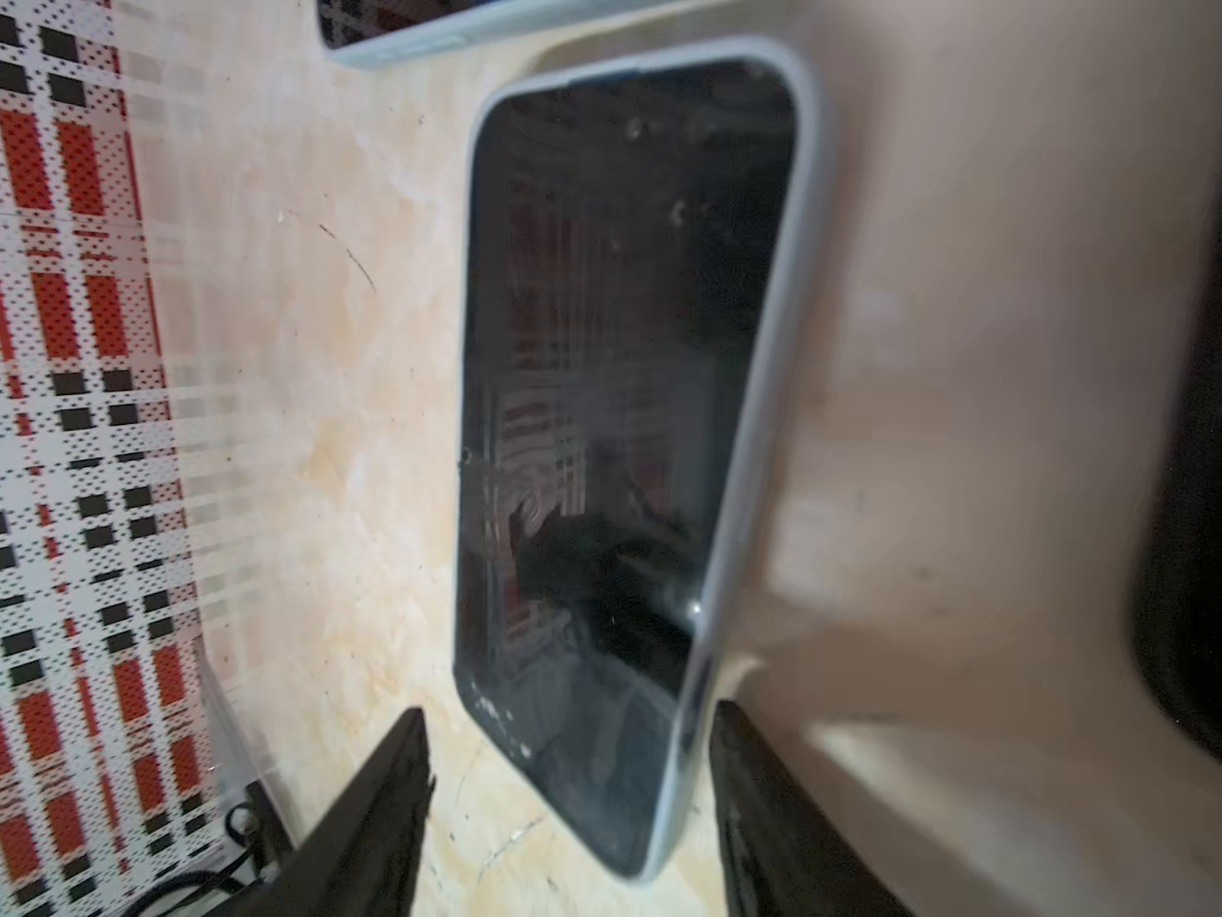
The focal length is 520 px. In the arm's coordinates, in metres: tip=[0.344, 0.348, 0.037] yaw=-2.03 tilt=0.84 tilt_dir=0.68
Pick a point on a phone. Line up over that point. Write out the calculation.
Phone: at (648, 173)
Where the gripper would land: (613, 702)
Offset right in the image ≈ 0.011 m
Offset up in the image ≈ 0.091 m
Image right, in the arm's axes = (cos(yaw), sin(yaw)) = (cos(-2.03), sin(-2.03)) = (-0.443, -0.896)
Image up, in the arm's axes = (-sin(yaw), cos(yaw)) = (0.896, -0.443)
Move = offset right × image right + offset up × image up = 0.011 × (-0.443, -0.896) + 0.091 × (0.896, -0.443) = (0.077, -0.050) m
New position = tip + move = (0.344, 0.348) + (0.077, -0.050) = (0.421, 0.298) m
Distance to move = √(0.077² + (-0.050)²) = 0.092 m
Lined up before moving (within 0.02 m)? 0.092 ≥ 0.02, so no
